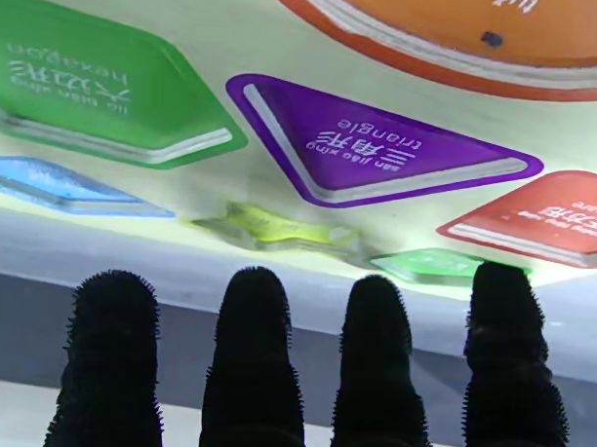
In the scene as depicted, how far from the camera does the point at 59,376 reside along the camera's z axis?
1.192ft

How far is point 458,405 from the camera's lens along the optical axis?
1.492 feet

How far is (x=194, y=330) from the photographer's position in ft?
1.271

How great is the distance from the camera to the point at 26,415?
35.7 cm

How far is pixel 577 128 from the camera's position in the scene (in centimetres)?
7.6

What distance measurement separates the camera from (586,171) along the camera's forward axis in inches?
3.45

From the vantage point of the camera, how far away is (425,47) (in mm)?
66

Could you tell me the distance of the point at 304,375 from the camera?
41.1 cm
